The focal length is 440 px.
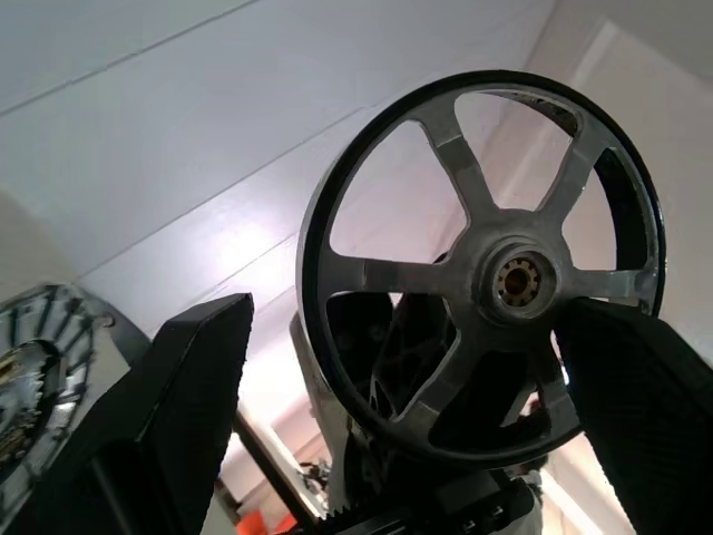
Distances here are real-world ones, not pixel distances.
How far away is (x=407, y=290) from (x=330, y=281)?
0.018 m

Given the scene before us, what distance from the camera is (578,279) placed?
98 millimetres

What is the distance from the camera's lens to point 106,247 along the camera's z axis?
848mm

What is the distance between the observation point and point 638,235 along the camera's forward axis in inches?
4.27

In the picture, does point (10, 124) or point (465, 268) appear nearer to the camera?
point (465, 268)

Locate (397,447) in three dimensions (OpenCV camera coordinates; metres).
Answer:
(0.010, 0.039, 0.097)

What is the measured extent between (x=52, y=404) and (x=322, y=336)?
0.156 m

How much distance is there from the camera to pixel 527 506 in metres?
0.128

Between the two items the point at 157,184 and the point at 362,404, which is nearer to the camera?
the point at 362,404

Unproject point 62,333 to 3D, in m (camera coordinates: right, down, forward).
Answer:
(-0.118, 0.025, 0.175)

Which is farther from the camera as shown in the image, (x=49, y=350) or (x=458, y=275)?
(x=49, y=350)

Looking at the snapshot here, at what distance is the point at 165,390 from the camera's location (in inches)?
2.47

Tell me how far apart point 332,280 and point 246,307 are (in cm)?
1.9

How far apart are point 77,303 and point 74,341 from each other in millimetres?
19

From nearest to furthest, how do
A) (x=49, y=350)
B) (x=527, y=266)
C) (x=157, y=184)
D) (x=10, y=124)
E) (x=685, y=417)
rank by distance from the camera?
(x=685, y=417), (x=527, y=266), (x=49, y=350), (x=10, y=124), (x=157, y=184)

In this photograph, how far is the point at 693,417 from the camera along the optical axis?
6.3 centimetres

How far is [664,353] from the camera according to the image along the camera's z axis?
0.229ft

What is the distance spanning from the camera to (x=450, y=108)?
0.093 meters

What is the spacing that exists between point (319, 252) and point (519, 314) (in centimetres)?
4.5

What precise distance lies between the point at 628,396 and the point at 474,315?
3.4 cm

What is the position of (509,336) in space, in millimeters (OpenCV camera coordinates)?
(35, 14, 96)

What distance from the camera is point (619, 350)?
3.05 inches

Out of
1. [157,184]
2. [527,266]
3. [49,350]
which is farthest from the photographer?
[157,184]
